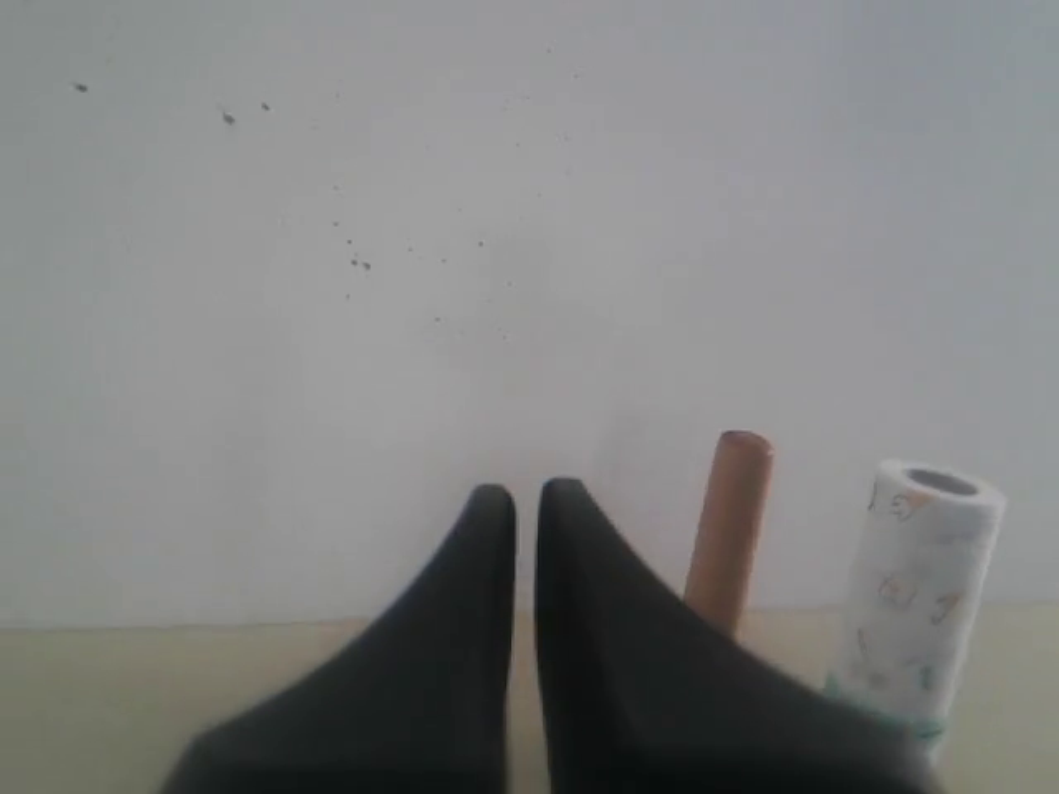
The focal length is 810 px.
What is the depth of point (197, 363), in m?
0.612
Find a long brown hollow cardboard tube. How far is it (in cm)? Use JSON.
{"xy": [737, 488], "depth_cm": 34.4}
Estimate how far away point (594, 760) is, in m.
0.061
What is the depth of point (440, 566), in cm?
9.0
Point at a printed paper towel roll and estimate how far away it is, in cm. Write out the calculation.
Location: (932, 525)
Edges: (880, 714), (946, 470)
Size in the image = sqrt((946 - 880)^2 + (714 - 470)^2) = 253 px
True size ≈ 17.6 cm
Distance = focal length * true size / size in the image = 810 * 17.6 / 253 = 56.3 cm
